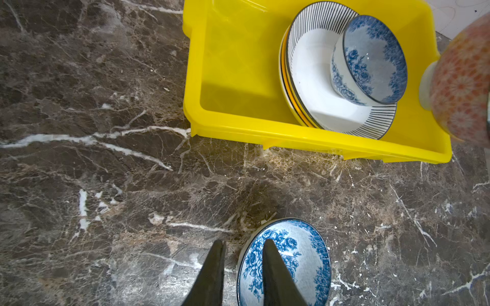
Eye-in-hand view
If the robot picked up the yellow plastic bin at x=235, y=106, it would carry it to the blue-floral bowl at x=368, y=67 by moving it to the right in the frame.
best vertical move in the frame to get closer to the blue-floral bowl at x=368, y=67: up
